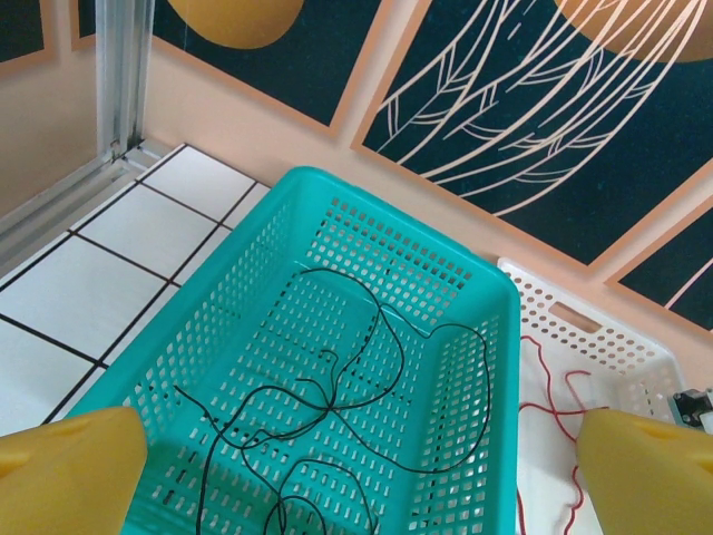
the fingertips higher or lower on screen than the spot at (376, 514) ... Higher.
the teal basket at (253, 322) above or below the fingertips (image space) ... Above.
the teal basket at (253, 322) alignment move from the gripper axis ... 9.9 cm left and 15.9 cm down.
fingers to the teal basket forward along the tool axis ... 28.4 cm.
